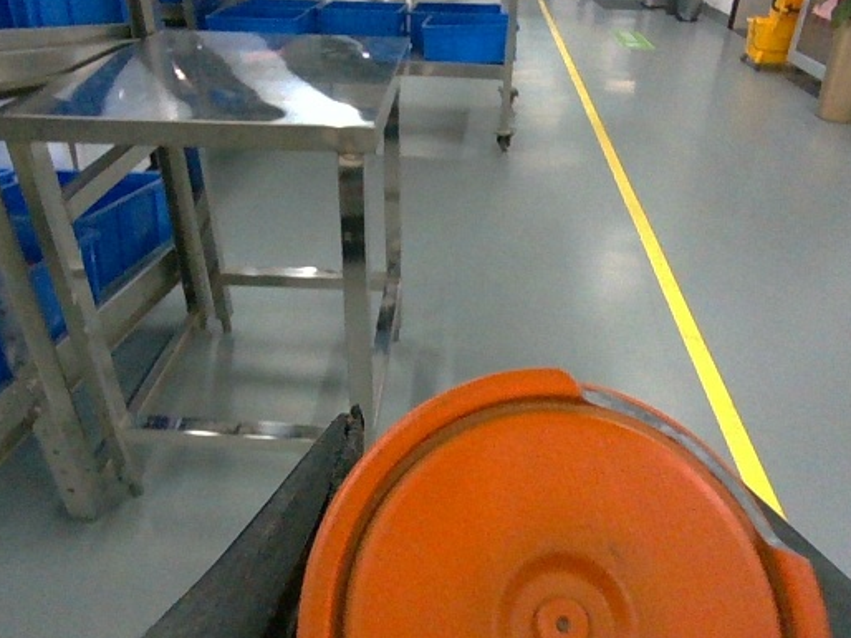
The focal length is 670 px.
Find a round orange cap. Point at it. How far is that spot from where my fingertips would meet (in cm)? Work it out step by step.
Where the fingertips would meet: at (488, 432), depth ≈ 10.1 cm
Round orange cap: at (558, 532), depth ≈ 6.4 cm
Ahead = object depth − fingertip depth = 6.4 − 10.1 = -3.7 cm
Right of the fingertips ≈ 0.3 cm
Down from the fingertips ≈ 0.1 cm
Straight-line distance = √(ahead² + right² + down²) = √((-3.7)² + 0.3² + 0.1²) = 3.7 cm
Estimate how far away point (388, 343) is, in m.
1.482
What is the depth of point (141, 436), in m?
1.232
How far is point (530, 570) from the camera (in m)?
0.063
